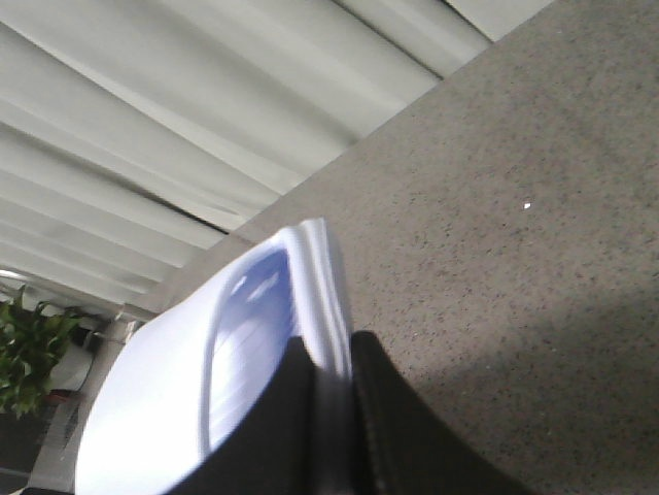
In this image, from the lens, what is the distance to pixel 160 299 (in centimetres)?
127.4

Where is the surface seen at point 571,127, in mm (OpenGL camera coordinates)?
(189, 87, -403)

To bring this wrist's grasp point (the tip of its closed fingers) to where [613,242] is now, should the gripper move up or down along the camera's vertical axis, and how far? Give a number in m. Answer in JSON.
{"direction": "up", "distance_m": 0.028}

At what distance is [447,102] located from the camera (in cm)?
56.8

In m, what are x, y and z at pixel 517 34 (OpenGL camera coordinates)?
(0.187, 0.205, -0.515)

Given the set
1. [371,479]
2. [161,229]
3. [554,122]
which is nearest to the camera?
[371,479]

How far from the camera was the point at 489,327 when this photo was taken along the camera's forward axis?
15.16 inches

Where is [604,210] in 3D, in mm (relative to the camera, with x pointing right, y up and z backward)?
(186, 18, -347)

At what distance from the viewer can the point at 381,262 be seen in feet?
1.781

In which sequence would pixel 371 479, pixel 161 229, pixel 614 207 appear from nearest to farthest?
pixel 371 479 < pixel 614 207 < pixel 161 229

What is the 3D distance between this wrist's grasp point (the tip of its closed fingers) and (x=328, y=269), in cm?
2.4

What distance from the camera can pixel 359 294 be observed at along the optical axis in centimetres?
55.0

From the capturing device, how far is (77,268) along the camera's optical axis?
1.332 meters

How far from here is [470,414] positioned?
1.202ft

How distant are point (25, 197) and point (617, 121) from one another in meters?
1.038

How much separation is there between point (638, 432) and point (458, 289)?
0.177 m

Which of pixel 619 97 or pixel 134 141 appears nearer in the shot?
pixel 619 97

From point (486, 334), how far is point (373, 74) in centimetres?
35.8

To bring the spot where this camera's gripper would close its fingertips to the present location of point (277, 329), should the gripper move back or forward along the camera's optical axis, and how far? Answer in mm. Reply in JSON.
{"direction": "forward", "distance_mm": 41}

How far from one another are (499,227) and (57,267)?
4.173 feet

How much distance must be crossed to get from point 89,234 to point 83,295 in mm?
394

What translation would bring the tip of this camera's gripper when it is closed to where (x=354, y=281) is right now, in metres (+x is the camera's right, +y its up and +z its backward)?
(0.023, -0.018, -0.452)

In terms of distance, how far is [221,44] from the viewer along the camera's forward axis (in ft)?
2.132

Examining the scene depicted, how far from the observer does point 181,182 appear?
0.851m

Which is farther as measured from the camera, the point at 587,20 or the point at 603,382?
the point at 587,20

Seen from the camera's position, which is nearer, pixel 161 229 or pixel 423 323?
pixel 423 323

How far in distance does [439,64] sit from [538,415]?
1.355 feet
